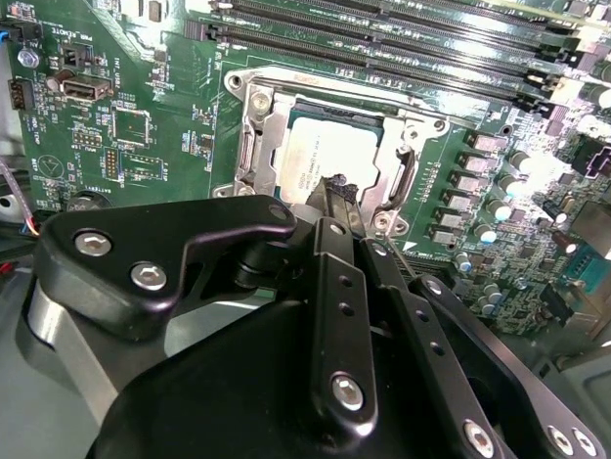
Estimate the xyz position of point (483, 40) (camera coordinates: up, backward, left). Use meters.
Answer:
(0.077, -0.156, -0.073)

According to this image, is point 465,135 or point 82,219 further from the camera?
point 465,135

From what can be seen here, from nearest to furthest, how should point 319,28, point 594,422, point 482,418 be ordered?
1. point 482,418
2. point 319,28
3. point 594,422

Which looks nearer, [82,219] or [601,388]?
[82,219]

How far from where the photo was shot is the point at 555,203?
19.8 centimetres

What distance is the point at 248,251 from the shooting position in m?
0.11

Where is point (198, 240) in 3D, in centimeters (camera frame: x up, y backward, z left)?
(-0.2, -8.8, 2.4)

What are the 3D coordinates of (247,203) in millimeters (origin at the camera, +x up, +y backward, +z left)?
(8, -110, 16)

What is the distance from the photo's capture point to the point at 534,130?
0.586ft

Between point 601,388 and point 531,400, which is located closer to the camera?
point 531,400

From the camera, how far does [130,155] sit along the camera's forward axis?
0.18 m

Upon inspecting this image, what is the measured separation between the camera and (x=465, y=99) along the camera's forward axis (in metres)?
0.17

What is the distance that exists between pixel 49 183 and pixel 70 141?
2.8 centimetres

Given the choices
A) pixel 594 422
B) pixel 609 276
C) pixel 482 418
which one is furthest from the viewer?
pixel 609 276

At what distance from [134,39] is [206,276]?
11.8 centimetres

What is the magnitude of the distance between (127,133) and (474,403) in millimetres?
175

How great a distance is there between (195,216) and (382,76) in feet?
0.36

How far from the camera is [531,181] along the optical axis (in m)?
0.19

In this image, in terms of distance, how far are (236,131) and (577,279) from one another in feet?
0.67

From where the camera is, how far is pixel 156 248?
0.08 metres

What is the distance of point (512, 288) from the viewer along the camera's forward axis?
0.750 feet

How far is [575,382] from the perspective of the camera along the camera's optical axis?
0.620ft
